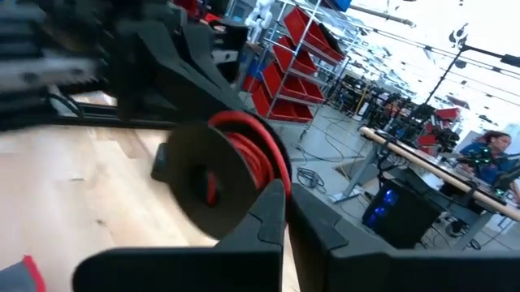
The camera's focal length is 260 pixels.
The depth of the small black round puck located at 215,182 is 0.13 metres.
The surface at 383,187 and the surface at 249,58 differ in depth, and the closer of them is the surface at 383,187.
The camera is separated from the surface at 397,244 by 2.22 metres.
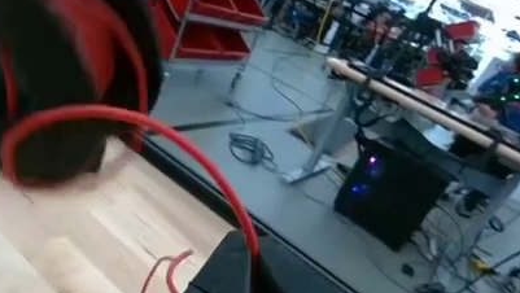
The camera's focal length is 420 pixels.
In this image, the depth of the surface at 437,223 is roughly 2.62 metres.
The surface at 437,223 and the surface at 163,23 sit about 2.26 metres from each other.
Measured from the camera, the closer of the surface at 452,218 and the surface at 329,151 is the surface at 452,218.
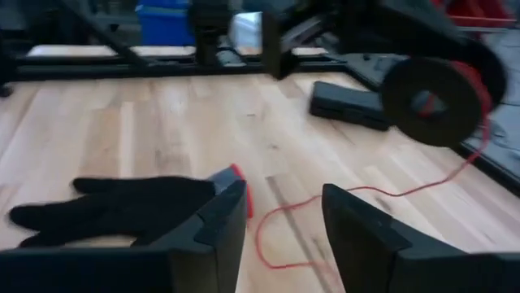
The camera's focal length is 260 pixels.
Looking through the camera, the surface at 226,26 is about 0.51 metres away.
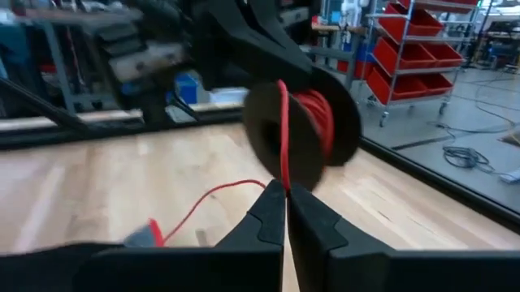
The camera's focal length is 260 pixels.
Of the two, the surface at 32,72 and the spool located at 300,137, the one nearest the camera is the spool located at 300,137.
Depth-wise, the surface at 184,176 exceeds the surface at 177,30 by 0.23 metres.
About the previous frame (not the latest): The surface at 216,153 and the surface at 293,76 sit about 0.35 metres from each other.
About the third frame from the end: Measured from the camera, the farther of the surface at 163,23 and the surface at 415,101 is the surface at 163,23.
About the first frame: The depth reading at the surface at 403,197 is 2.20 metres.
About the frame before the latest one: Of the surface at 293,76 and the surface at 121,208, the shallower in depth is the surface at 121,208.
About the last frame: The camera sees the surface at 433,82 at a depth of 3.10 metres.
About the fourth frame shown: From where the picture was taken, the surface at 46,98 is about 1.92 metres away.
